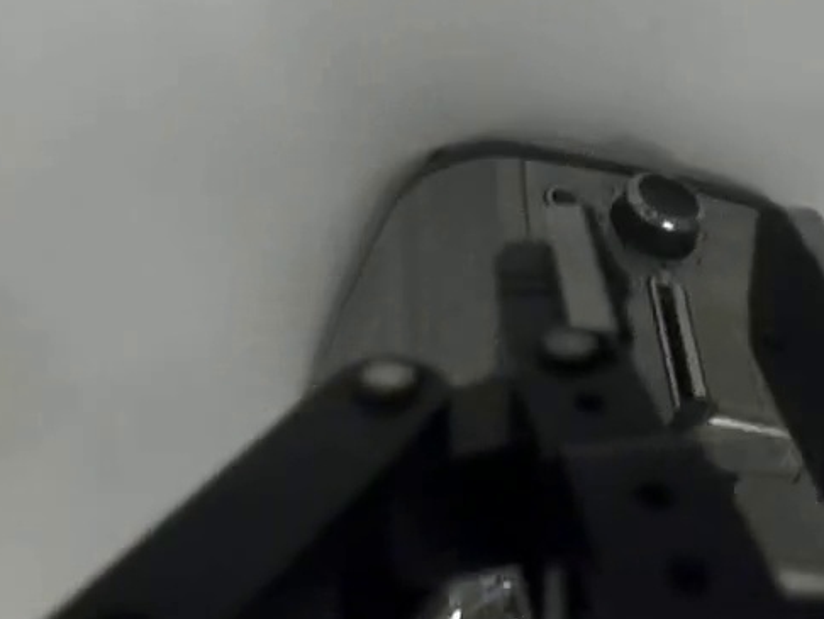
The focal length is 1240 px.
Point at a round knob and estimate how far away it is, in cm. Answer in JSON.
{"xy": [656, 211], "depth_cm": 38.0}
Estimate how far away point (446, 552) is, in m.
0.121
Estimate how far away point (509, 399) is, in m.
0.129
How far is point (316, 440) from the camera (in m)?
0.112
